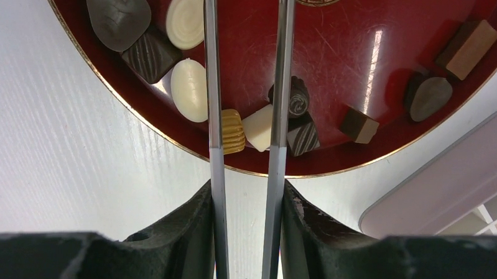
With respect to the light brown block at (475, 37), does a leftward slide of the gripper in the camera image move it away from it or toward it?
away from it
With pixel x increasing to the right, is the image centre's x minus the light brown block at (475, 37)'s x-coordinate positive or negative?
negative
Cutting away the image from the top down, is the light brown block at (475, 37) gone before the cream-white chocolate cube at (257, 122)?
yes
